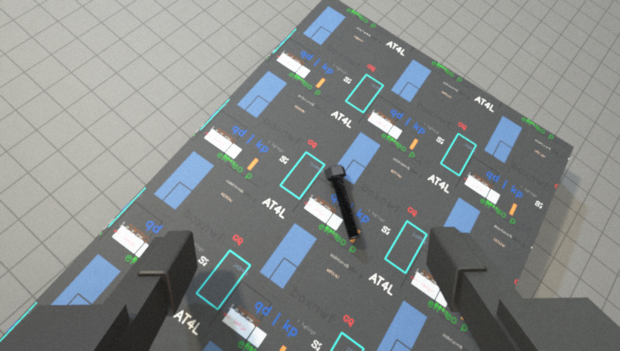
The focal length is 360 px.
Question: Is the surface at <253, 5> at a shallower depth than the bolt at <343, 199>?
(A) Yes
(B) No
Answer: B

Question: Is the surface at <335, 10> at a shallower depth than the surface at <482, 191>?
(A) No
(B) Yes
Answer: A

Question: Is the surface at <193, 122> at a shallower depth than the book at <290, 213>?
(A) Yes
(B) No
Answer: B

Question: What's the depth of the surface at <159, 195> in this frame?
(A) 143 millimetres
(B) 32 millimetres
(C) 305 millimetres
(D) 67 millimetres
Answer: A

